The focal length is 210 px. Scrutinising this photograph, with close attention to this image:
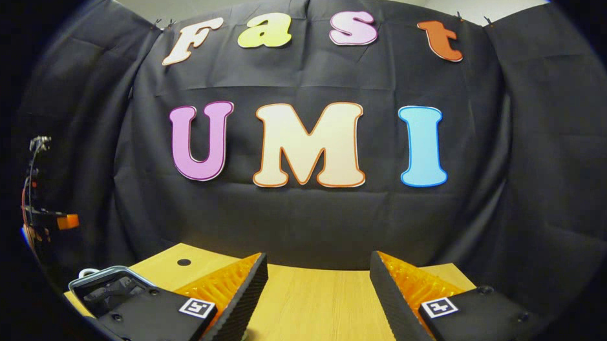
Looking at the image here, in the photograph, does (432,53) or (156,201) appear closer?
(432,53)

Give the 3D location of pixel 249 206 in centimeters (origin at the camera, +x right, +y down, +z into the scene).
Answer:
(-18.8, 14.3, 69.4)

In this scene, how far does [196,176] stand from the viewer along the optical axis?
711 mm

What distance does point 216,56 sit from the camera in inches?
28.02

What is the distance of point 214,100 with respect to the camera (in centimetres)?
70.5

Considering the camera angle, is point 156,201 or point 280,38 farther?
point 156,201

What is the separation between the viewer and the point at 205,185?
71.3 centimetres

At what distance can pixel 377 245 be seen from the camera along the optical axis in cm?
63.9

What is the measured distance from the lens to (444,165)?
1.936 feet

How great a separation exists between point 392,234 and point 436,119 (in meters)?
0.49

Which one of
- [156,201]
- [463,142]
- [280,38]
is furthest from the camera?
[156,201]

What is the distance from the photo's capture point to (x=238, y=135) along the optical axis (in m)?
0.69

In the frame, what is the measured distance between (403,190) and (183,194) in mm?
820

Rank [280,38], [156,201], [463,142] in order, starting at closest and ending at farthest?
[463,142] < [280,38] < [156,201]

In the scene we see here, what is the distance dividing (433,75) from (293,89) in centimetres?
54.0

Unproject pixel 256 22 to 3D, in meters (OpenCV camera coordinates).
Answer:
(-0.235, -0.767, 0.698)

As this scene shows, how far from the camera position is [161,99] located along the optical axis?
739 millimetres

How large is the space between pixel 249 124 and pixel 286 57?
0.34 metres

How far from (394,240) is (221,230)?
0.63m

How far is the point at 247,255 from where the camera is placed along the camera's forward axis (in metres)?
0.71

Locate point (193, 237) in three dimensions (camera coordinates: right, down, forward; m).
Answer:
(-0.470, 0.317, 0.745)

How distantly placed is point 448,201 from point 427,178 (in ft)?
0.44
